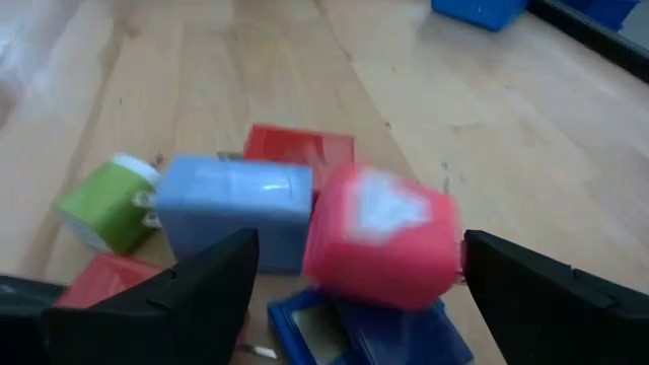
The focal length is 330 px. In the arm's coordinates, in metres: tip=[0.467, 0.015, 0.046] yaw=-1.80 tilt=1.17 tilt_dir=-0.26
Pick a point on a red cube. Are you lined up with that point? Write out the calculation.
Red cube: pixel (380, 248)
Spot straight below the gripper: (357, 240)
Error right in the picture ≈ 0.003 m
Error up in the picture ≈ -0.015 m
Picture right, in the arm's axes = (cos(yaw), sin(yaw)) = (cos(-1.80), sin(-1.80)) = (-0.227, -0.974)
Picture up, in the arm's axes = (-sin(yaw), cos(yaw)) = (0.974, -0.227)
Move = error right × picture right + error up × picture up = 0.003 × (-0.227, -0.974) + (-0.015) × (0.974, -0.227) = (-0.015, 0.000) m
New position = tip + move = (0.467, 0.015) + (-0.015, 0.000) = (0.452, 0.015) m
Length of the move = √((-0.015)² + 0.000²) = 0.015 m
Lined up (within 0.02 m)? 0.015 < 0.02, so yes
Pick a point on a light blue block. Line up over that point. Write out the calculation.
Light blue block: pixel (235, 207)
Spot straight below the gripper: (357, 240)
Error right in the picture ≈ -0.042 m
Error up in the picture ≈ 0.013 m
Picture right, in the arm's axes = (cos(yaw), sin(yaw)) = (cos(-1.80), sin(-1.80)) = (-0.227, -0.974)
Picture up, in the arm's axes = (-sin(yaw), cos(yaw)) = (0.974, -0.227)
Move = error right × picture right + error up × picture up = -0.042 × (-0.227, -0.974) + 0.013 × (0.974, -0.227) = (0.022, 0.038) m
New position = tip + move = (0.467, 0.015) + (0.022, 0.038) = (0.489, 0.053) m
Length of the move = √(0.022² + 0.038²) = 0.044 m
Lined up to begin with (within 0.02 m)? 0.044 ≥ 0.02, so no
